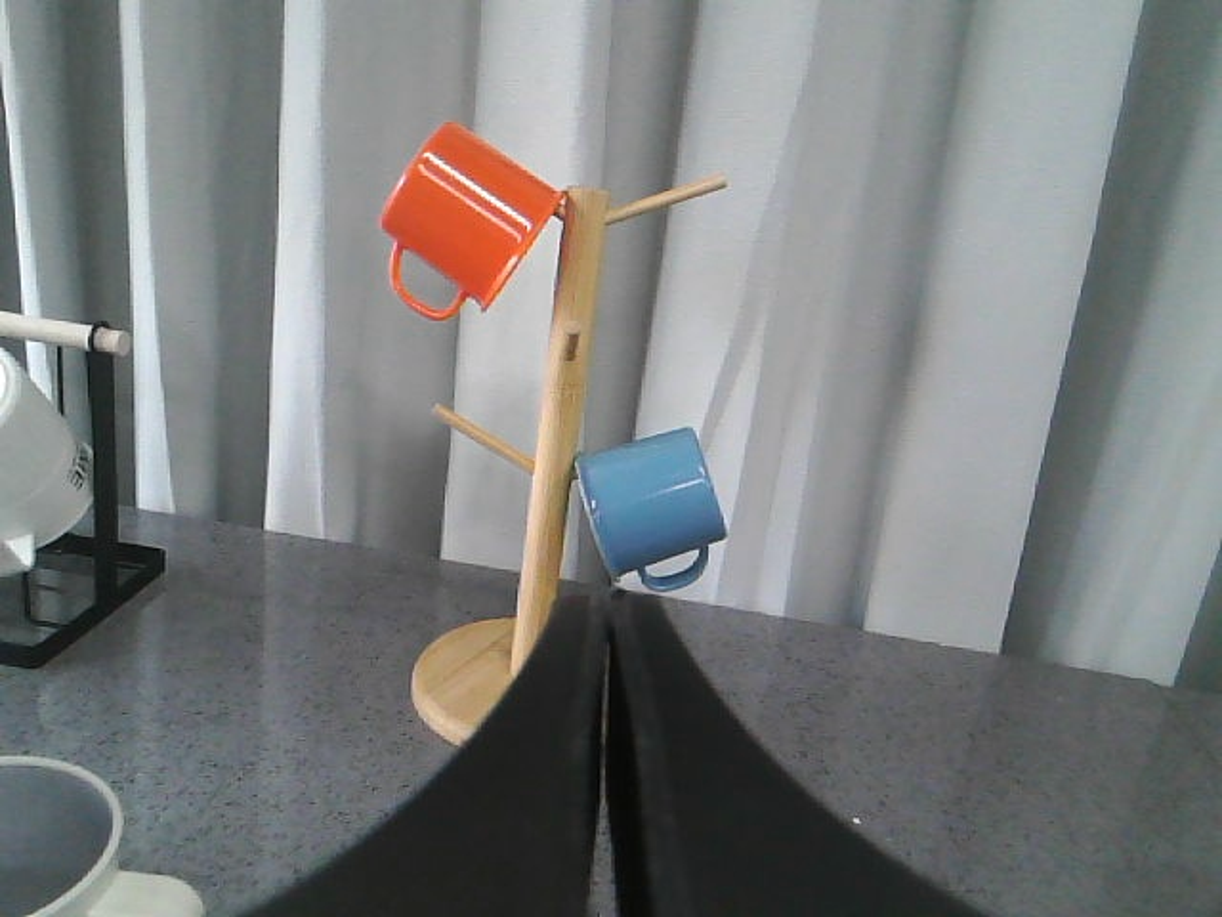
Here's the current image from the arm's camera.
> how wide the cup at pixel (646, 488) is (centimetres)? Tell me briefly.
The estimated width of the cup at pixel (646, 488) is 6.7 centimetres.
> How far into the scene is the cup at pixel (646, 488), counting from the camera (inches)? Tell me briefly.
The distance from the camera to the cup at pixel (646, 488) is 19.4 inches.
